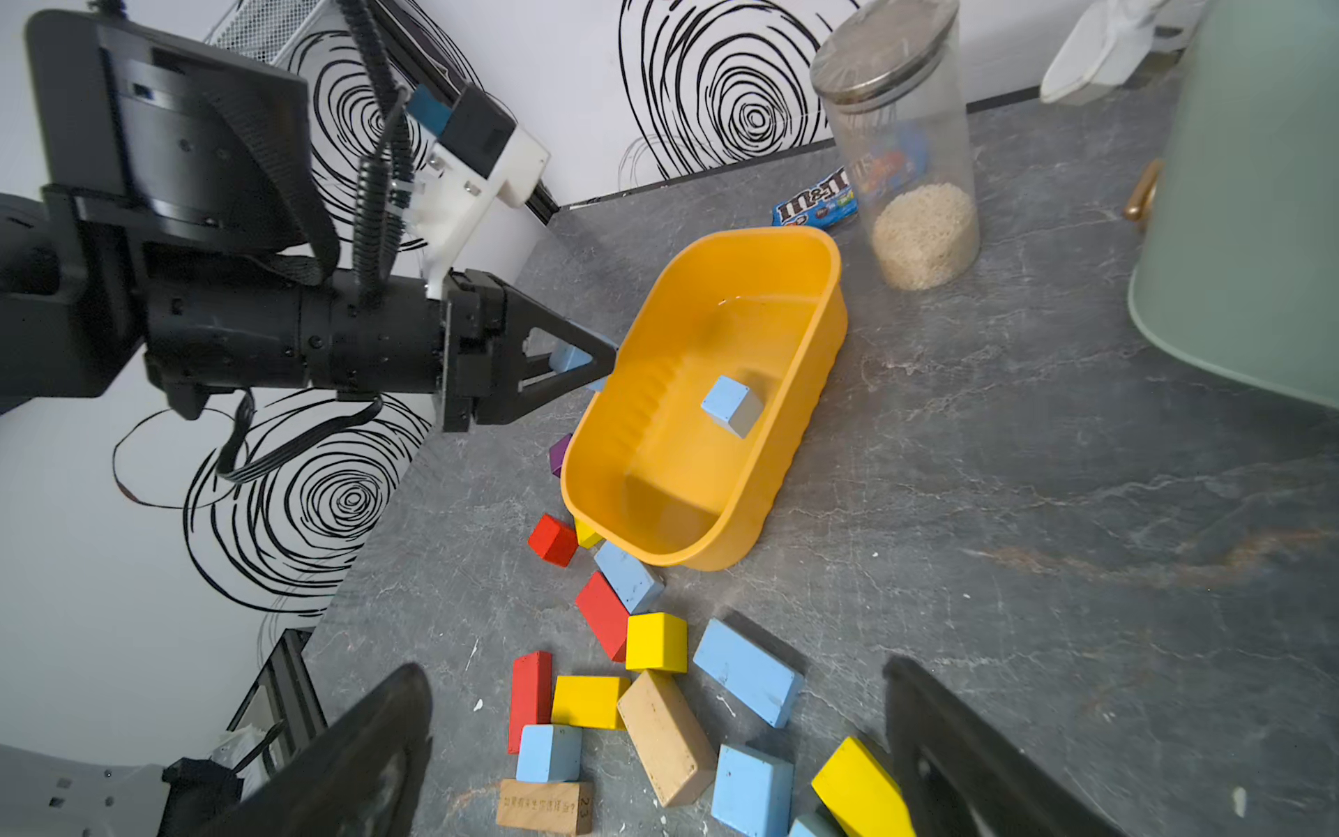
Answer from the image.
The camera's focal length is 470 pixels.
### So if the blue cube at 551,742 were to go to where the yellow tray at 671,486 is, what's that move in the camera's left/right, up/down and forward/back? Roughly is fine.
8 cm right, 15 cm up and 7 cm forward

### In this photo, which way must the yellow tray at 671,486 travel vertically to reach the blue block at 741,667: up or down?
down

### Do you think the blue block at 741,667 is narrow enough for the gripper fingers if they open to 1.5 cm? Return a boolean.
false

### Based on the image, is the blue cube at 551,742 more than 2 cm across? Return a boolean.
true

